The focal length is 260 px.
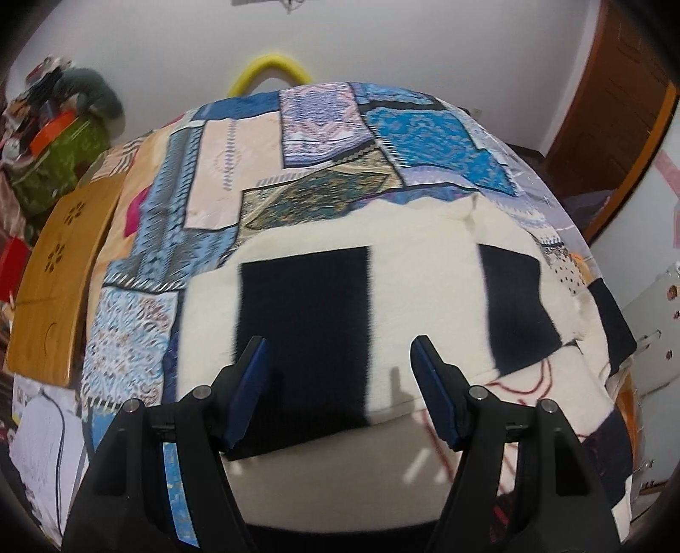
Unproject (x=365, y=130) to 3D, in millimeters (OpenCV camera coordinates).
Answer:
(48, -275, 445)

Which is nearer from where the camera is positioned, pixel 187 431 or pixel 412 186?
pixel 187 431

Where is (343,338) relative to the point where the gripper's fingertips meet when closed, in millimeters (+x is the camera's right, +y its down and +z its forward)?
(2, 9, 44)

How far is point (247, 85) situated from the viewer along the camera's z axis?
3.256 ft

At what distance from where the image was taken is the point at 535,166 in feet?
5.085

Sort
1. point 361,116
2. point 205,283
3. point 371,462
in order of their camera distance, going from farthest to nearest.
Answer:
point 361,116, point 205,283, point 371,462

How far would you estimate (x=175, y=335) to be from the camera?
0.220 meters

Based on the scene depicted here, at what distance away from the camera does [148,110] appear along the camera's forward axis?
905mm

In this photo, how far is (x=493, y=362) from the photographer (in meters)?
0.164

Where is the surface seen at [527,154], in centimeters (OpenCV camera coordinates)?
(160.1, -102.7, 164.1)

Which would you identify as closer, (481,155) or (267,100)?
(481,155)

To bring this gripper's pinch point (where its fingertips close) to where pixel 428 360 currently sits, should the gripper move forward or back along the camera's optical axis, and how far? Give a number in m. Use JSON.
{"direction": "back", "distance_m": 0.036}

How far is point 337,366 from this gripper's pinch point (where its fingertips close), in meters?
0.042

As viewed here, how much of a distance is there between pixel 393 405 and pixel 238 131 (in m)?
0.531

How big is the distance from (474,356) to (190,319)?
221mm

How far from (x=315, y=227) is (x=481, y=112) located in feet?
5.940

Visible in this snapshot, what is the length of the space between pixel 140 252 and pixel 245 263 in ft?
0.801

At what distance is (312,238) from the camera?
22.5 cm

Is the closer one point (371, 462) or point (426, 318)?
point (371, 462)

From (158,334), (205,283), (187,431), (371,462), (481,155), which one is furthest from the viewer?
(481,155)

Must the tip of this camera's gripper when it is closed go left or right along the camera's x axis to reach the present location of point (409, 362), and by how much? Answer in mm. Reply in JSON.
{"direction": "right", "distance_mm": 46}

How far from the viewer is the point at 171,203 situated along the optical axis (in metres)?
0.348

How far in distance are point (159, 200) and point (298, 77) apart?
109.5 cm

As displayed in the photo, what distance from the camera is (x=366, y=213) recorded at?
10.01 inches

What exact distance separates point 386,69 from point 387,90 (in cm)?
86.1

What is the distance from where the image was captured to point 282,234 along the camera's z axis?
227 millimetres

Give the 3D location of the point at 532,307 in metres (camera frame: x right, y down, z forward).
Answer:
(0.185, 0.032, 0.201)
